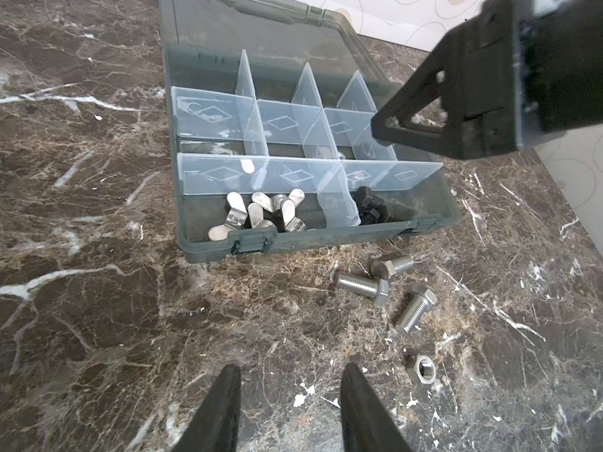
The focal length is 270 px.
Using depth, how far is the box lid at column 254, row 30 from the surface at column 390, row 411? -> Approximately 46.8 cm.
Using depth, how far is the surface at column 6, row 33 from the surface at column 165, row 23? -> Approximately 14.5 cm.
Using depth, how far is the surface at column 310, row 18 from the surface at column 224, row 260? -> Approximately 42.5 cm.
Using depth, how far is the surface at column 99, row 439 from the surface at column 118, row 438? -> Approximately 1.1 cm.
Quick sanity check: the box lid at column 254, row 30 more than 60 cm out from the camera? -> Nope.
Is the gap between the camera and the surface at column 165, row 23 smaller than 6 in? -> Nope.
